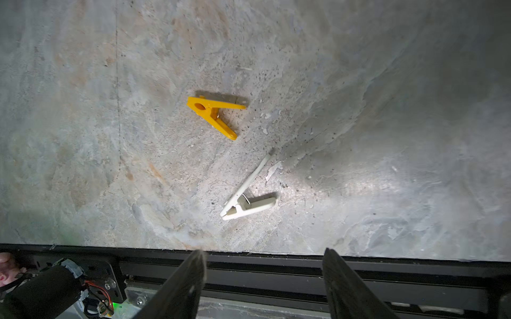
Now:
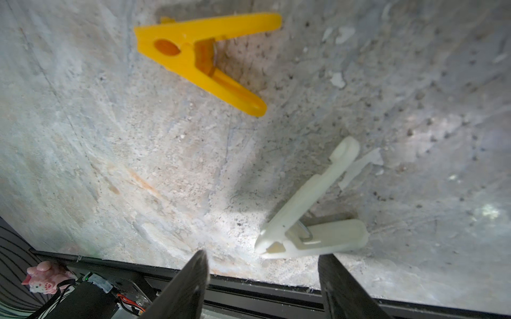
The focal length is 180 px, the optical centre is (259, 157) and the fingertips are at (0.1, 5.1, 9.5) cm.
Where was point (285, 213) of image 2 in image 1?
[239, 190]
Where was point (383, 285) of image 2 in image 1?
[287, 243]
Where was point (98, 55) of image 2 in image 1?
[159, 99]
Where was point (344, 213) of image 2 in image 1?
[268, 194]
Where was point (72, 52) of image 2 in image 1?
[144, 94]
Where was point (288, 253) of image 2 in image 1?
[237, 214]
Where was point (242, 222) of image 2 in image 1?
[214, 201]
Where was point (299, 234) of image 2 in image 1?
[245, 205]
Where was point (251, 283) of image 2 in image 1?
[212, 253]
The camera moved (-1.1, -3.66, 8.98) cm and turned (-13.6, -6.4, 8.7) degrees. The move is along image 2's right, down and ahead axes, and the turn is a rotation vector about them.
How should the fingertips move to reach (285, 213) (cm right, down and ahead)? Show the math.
Match in image 1: (239, 190)
Lens distortion: small
With the camera's turn undone = (239, 190) rotated by (13.6, 6.4, -8.7) degrees = (261, 148)
Shift in y = 148 - 213 = -65 px
Pixels from centre = 148 - 157 = -9 px
Depth = (focal length · move down - pixels from centre · move ahead) / shift = (180 · (-3.66) - (-9) · 8.98) / (-65) = (-658.8 - (-80.82)) / (-65) = -577.98 / (-65) = 8.9 cm
Right of the camera ≈ 1.3 cm
Down from the camera ≈ 2.6 cm
From the fingertips = (right, down, depth) - fingertips = (1.3, 2.6, 8.9) - (0.1, 5.1, 9.5) = (1.2, -2.5, -0.6) cm
Between the fingers? no
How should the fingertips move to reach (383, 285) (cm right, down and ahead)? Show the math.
Match in image 1: (287, 243)
Lens distortion: small
With the camera's turn undone = (287, 243) rotated by (13.6, 6.4, -8.7) degrees = (314, 190)
Shift in y = 190 - 285 = -95 px
Pixels from centre = 190 - 157 = 33 px
Depth = (focal length · move down - pixels from centre · move ahead) / shift = (180 · (-3.66) - 33 · 8.98) / (-95) = (-658.8 - 296.34) / (-95) = -955.14 / (-95) = 10.1 cm
Right of the camera ≈ 7.0 cm
Down from the camera ≈ 6.7 cm
From the fingertips = (right, down, depth) - fingertips = (7.0, 6.7, 10.1) - (0.1, 5.1, 9.5) = (6.9, 1.6, 0.6) cm
Between the fingers? no
